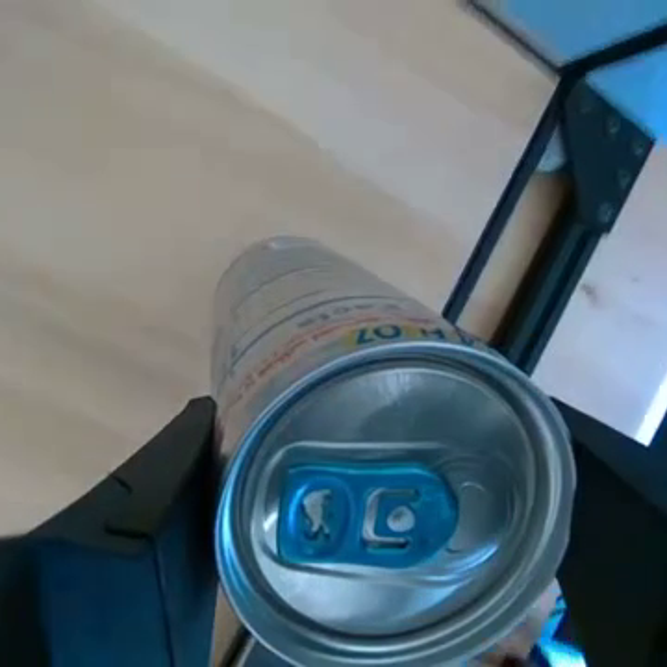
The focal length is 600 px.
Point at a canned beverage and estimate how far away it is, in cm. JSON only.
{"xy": [399, 491], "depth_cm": 8.2}
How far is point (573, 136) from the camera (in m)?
0.31
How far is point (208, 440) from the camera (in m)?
0.09
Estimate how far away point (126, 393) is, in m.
0.28
